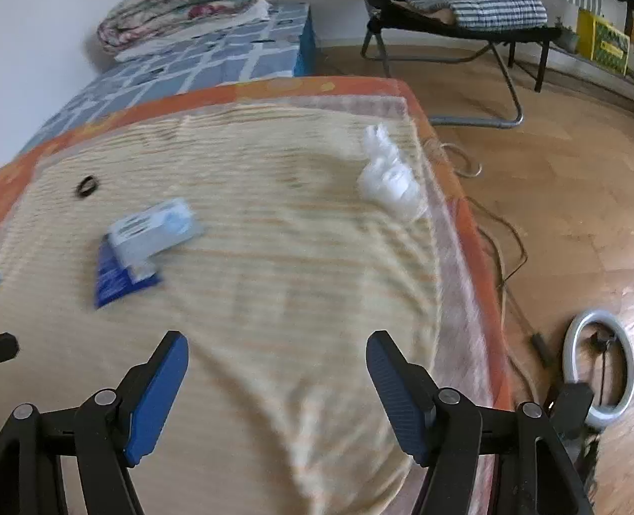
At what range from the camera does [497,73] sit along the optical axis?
43.32 inches

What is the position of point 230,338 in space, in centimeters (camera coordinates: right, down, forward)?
(-5.6, 5.4, 19.5)

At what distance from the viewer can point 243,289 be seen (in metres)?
0.22

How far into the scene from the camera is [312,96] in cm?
36.1

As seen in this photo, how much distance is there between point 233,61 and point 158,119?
332mm

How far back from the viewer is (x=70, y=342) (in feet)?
0.63

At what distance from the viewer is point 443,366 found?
0.584 feet

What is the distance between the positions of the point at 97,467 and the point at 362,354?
6.43 inches

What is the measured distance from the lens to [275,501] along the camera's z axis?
0.14 m

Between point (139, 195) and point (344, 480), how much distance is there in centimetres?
31.8

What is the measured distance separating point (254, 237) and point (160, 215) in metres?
0.09

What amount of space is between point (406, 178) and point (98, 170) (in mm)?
377

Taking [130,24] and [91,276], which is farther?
[130,24]

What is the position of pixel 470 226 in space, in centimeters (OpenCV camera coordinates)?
(13.8, -2.7, 25.2)

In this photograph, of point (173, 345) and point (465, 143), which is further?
point (465, 143)

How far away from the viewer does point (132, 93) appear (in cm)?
60.9

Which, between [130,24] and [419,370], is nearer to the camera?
[419,370]

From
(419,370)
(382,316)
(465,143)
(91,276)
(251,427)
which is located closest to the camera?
(419,370)

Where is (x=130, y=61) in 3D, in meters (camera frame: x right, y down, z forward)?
(-0.740, -0.822, 0.910)

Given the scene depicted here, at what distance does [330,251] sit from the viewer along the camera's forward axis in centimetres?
23.1

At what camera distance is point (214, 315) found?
0.20 meters

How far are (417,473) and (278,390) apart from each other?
0.328 feet

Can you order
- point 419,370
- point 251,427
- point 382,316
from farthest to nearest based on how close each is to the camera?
1. point 382,316
2. point 251,427
3. point 419,370
